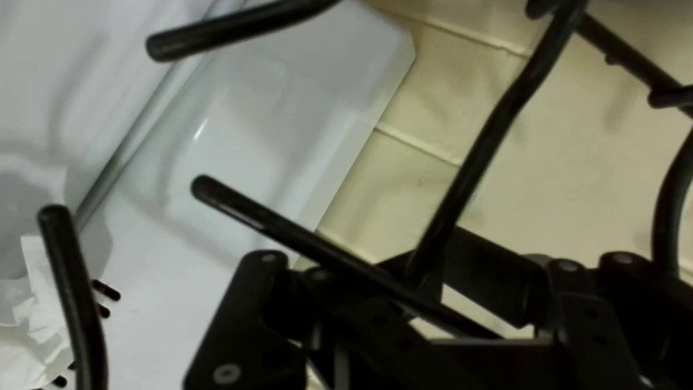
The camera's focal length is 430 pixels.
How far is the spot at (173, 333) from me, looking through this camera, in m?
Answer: about 0.243 meters
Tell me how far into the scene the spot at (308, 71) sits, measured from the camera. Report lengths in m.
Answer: about 0.261 meters
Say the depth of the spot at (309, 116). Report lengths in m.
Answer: about 0.258 meters
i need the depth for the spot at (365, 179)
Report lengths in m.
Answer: about 0.288 meters
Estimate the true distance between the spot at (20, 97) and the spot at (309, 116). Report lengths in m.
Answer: about 0.145 meters
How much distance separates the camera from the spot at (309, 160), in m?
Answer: about 0.255 meters
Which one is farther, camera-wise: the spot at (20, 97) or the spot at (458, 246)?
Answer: the spot at (20, 97)
